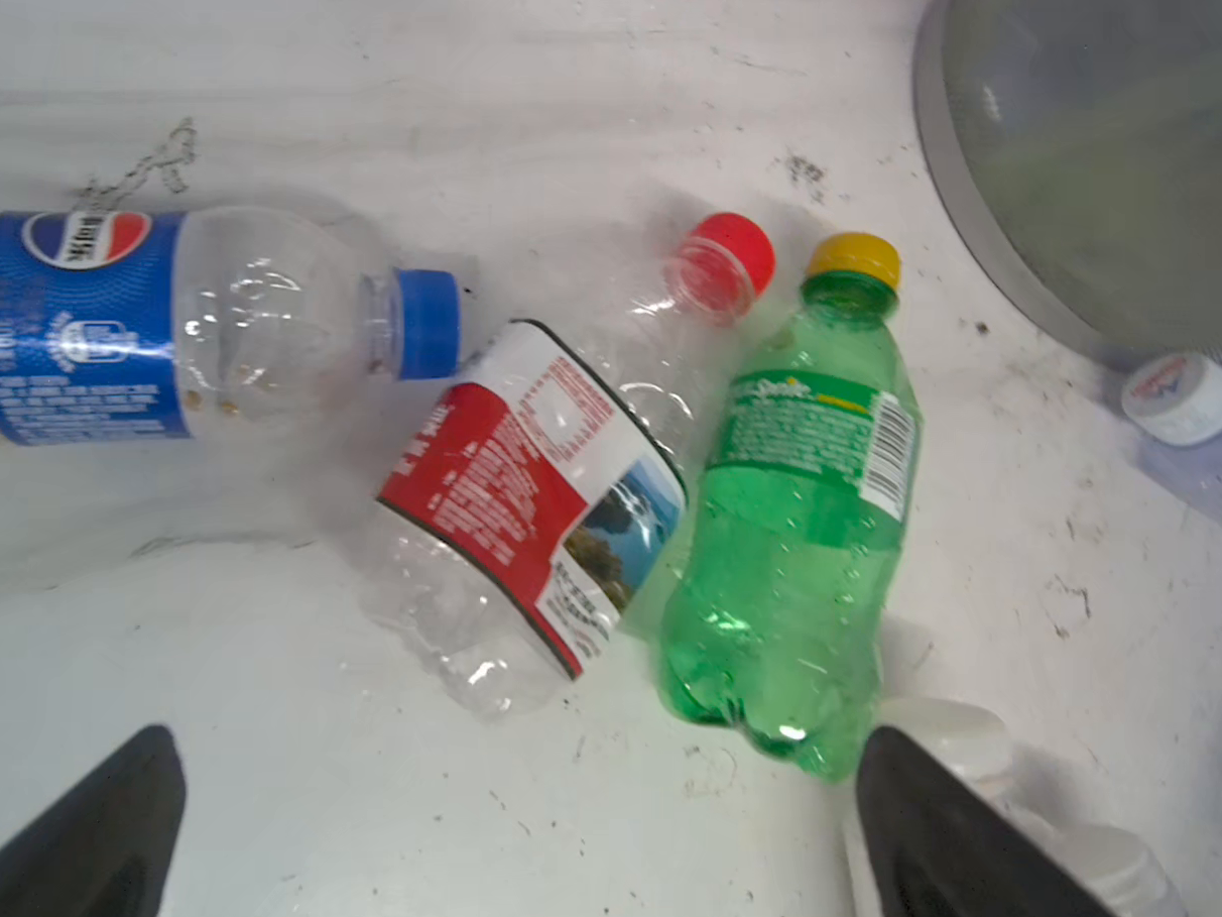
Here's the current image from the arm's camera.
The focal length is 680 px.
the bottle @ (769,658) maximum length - 6.2 in
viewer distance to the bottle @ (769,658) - 7.2 in
